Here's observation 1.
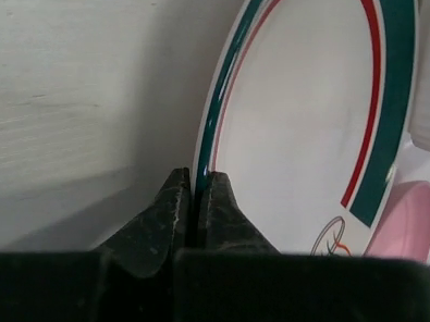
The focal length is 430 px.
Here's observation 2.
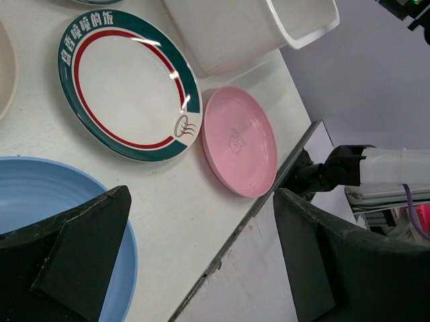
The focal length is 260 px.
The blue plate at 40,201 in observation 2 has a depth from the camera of 0.242 meters.
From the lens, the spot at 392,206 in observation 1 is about 0.308 meters away.
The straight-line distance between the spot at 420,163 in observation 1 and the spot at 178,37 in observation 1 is 0.324 meters.
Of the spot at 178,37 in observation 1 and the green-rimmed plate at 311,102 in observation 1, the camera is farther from the green-rimmed plate at 311,102 in observation 1.
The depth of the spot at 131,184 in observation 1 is 0.138 meters.
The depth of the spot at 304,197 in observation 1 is 0.229 meters.
